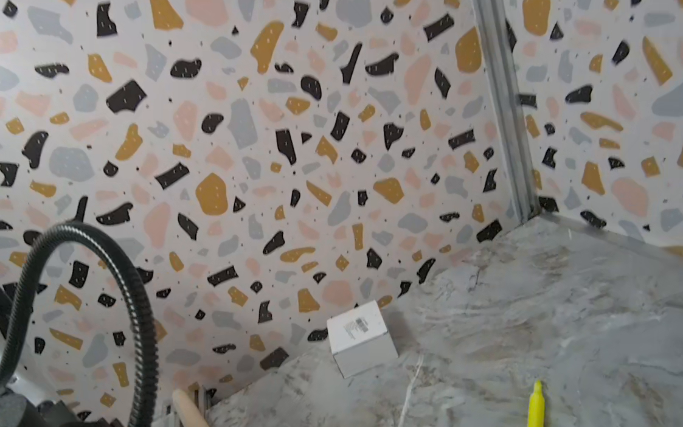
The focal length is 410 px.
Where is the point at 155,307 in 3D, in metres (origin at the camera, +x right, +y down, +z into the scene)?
(-0.331, 0.156, 0.681)

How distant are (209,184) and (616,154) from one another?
624mm

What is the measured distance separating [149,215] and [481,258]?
0.59 metres

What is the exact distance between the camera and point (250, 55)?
26.12 inches

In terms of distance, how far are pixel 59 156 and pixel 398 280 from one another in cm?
62.4

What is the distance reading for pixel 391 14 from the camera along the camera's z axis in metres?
0.72

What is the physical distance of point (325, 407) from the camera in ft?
1.91

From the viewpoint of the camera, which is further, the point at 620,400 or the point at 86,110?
the point at 86,110

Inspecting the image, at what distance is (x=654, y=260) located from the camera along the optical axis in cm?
61.4

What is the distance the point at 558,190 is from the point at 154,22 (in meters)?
0.72

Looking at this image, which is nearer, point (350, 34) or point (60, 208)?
point (60, 208)

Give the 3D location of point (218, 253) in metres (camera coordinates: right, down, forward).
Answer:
(-0.220, 0.067, 0.701)

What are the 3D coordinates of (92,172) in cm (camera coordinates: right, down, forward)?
(-39.0, -5.9, 61.4)

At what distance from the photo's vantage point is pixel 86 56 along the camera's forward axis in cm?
58.9

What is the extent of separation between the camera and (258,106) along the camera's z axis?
68.1cm

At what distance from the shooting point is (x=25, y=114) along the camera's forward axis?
572mm

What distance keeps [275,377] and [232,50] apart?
50.4cm

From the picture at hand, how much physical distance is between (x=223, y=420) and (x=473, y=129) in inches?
25.90

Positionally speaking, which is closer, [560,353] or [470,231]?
[560,353]

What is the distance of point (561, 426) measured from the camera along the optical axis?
1.458ft

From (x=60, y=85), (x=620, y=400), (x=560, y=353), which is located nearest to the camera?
(x=620, y=400)

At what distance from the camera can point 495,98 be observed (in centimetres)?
79.4

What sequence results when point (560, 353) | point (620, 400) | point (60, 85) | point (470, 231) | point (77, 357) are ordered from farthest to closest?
point (470, 231)
point (77, 357)
point (60, 85)
point (560, 353)
point (620, 400)
